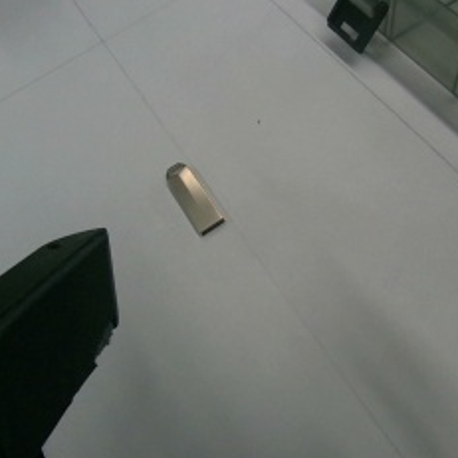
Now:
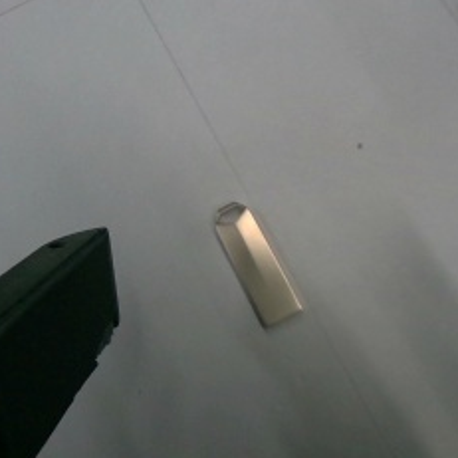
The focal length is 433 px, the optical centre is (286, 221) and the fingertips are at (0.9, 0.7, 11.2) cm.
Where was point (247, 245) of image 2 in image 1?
[187, 187]
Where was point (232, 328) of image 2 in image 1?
[179, 239]
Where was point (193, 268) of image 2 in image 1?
[152, 207]
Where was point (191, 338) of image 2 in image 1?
[152, 249]
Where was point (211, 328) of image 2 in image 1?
[164, 241]
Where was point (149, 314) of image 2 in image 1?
[126, 239]
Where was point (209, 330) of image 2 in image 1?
[163, 242]
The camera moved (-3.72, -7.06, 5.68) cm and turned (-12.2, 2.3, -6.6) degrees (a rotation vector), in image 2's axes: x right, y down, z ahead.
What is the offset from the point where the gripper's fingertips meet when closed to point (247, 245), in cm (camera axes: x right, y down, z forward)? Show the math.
Match in image 1: (187, 187)
Lens distortion: small
With the camera's turn undone = (187, 187) rotated by (12.2, -2.3, 6.6) degrees = (174, 77)
Parallax in y = 77 - 245 = -168 px
Pixels from centre = 77 - 221 = -144 px
Depth = (focal length · move down - pixels from centre · move ahead) / parallax = (433 · (-7.06) - (-144) · 5.68) / (-168) = (-3056.98 - (-817.92)) / (-168) = -2239.06 / (-168) = 13.3 cm
Right of the camera = (x - centre x) · depth / focal length = (247 - 286) · 13.3 / 433 = -1.2 cm
Down from the camera = (y - centre y) · depth / focal length = (245 - 221) · 13.3 / 433 = 0.7 cm
Offset = (right, down, depth) - fingertips = (-1.2, 0.7, 13.3) - (0.9, 0.7, 11.2) = (-2.1, 0.0, 2.1) cm
If I closed now, would that point be between the fingertips? no
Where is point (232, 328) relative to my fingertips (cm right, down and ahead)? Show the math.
Match in image 1: (179, 239)
Lens distortion: small
With the camera's turn undone = (179, 239) rotated by (12.2, -2.3, 6.6) degrees = (162, 132)
Parallax in y = 132 - 328 = -196 px
Pixels from centre = 132 - 221 = -89 px
Depth = (focal length · move down - pixels from centre · move ahead) / parallax = (433 · (-7.06) - (-89) · 5.68) / (-196) = (-3056.98 - (-505.52)) / (-196) = -2551.46 / (-196) = 13.0 cm
Right of the camera = (x - centre x) · depth / focal length = (232 - 286) · 13.0 / 433 = -1.6 cm
Down from the camera = (y - centre y) · depth / focal length = (328 - 221) · 13.0 / 433 = 3.2 cm
Offset = (right, down, depth) - fingertips = (-1.6, 3.2, 13.0) - (0.9, 0.7, 11.2) = (-2.5, 2.5, 1.8) cm
If I closed now, would that point be between the fingertips? no
